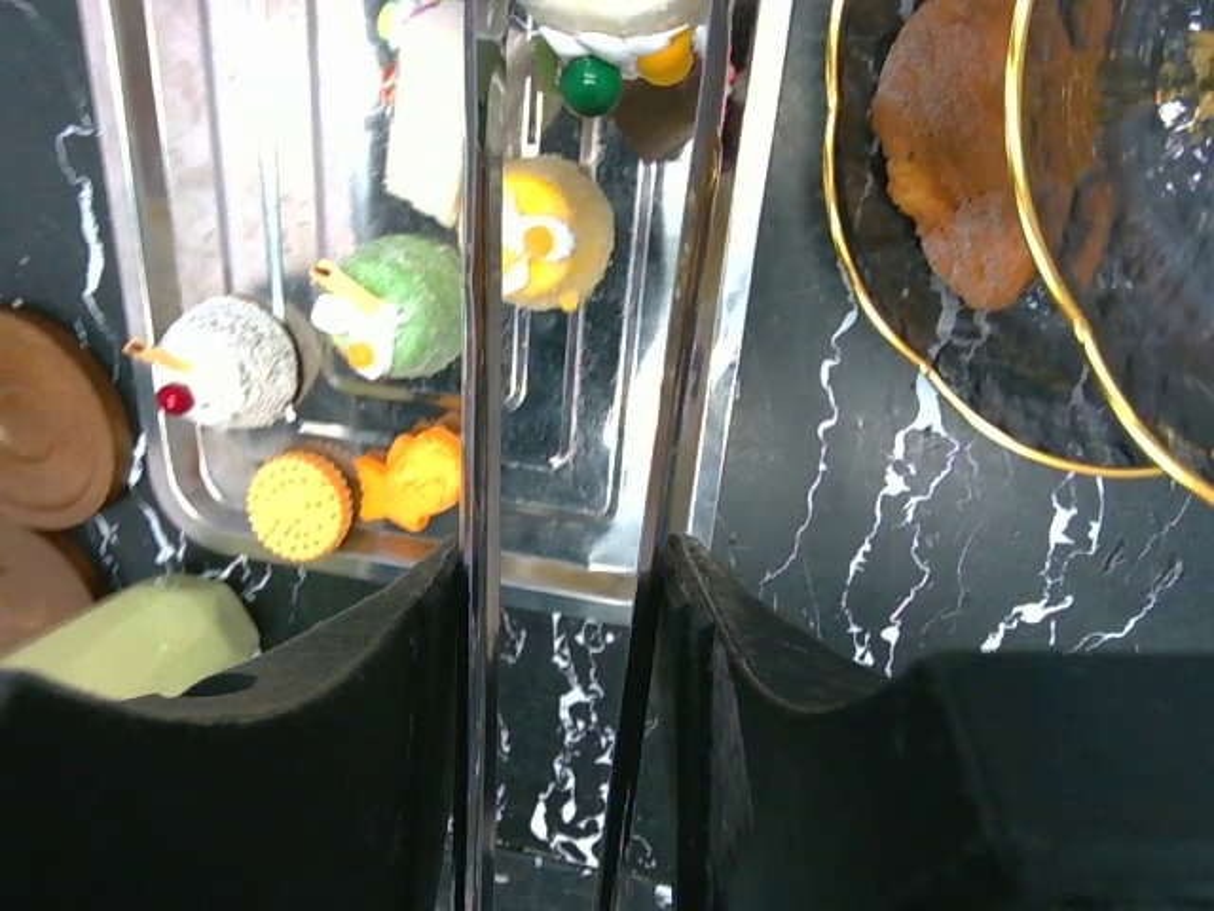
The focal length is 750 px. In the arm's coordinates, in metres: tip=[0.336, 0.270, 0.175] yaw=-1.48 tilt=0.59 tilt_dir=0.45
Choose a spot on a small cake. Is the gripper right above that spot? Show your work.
Small cake: pixel (607, 29)
Spot straight below the gripper: (668, 378)
Error right in the image: about 0.004 m
Error up in the image: about 0.095 m
Image right, in the arm's axes = (cos(yaw), sin(yaw)) = (cos(-1.48), sin(-1.48)) = (0.091, -0.996)
Image up, in the arm's axes = (-sin(yaw), cos(yaw)) = (0.996, 0.091)
Move = error right * image right + error up * image up = 0.004 * (0.091, -0.996) + 0.095 * (0.996, 0.091) = (0.095, 0.005) m
Goal = tip + move = (0.336, 0.270) + (0.095, 0.005) = (0.431, 0.275) m
Length of the move = sqrt(0.095^2 + 0.005^2) = 0.095 m
Lined up (within 0.02 m)? 0.095 >= 0.02, so no
